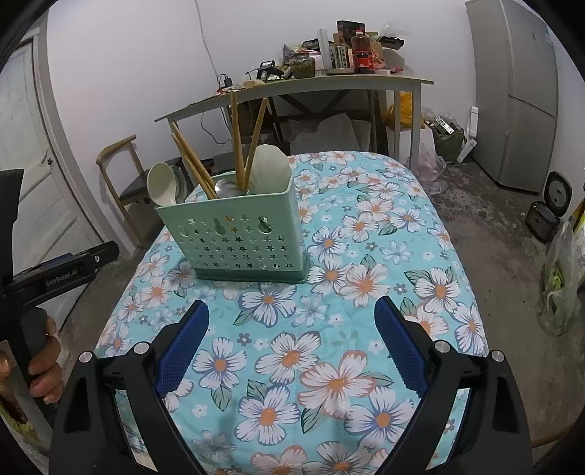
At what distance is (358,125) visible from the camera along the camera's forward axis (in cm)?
119.4

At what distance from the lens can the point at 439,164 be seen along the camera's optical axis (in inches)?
44.70

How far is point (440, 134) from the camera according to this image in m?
1.287

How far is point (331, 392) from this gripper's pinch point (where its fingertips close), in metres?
0.134

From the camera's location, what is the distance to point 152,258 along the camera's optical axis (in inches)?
15.13

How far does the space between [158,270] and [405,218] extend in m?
0.443

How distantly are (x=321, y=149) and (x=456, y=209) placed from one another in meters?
0.892

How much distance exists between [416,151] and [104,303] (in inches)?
69.15

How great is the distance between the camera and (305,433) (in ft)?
0.513

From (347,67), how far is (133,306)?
127.0cm

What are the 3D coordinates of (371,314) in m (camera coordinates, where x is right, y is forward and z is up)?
(0.095, 0.242, -0.086)

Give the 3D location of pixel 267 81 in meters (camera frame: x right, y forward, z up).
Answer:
(-0.132, 1.061, 0.926)

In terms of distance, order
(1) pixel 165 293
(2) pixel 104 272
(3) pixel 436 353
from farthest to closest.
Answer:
(2) pixel 104 272 > (1) pixel 165 293 > (3) pixel 436 353

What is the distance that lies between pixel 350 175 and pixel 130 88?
1.617 metres

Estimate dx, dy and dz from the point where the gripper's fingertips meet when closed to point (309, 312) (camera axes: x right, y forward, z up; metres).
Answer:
(0.023, 0.132, -0.049)

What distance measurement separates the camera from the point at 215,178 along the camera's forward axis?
28.2cm

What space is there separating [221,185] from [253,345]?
0.618ft

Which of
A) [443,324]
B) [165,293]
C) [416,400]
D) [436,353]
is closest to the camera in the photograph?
[436,353]

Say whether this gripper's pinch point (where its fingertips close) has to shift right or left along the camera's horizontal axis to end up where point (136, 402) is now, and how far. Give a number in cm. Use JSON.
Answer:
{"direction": "left", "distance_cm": 4.7}

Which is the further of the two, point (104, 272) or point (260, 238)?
point (104, 272)

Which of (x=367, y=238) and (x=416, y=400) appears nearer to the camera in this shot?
(x=416, y=400)

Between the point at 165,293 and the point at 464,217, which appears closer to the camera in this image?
the point at 165,293

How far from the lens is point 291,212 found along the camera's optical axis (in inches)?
9.14

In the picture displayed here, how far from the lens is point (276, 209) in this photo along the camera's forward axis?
22.6 cm

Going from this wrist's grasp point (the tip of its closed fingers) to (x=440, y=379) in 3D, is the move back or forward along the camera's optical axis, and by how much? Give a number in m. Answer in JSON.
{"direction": "back", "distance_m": 0.080}

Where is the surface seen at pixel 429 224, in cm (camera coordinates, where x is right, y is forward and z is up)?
(23.7, 32.8, 2.9)

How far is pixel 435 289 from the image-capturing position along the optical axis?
24.0 cm
